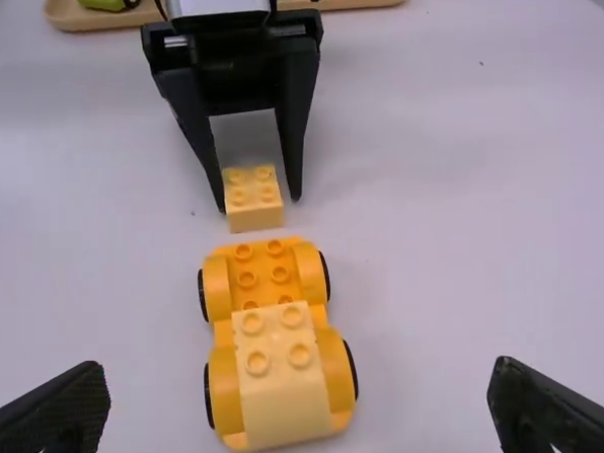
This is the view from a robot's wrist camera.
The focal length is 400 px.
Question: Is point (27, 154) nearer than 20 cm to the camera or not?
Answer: no

